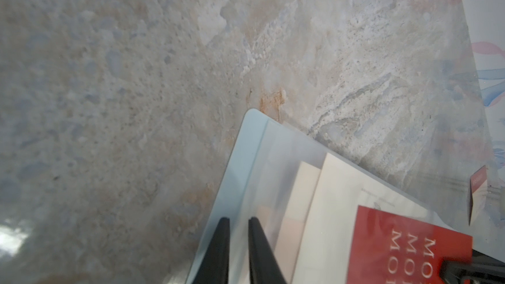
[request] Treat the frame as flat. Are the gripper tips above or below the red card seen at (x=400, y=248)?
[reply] above
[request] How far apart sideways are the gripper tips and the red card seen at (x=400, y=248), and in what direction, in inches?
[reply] right 5 in
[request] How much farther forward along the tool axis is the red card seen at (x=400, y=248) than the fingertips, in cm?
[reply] around 3 cm
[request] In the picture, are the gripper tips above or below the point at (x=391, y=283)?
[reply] above
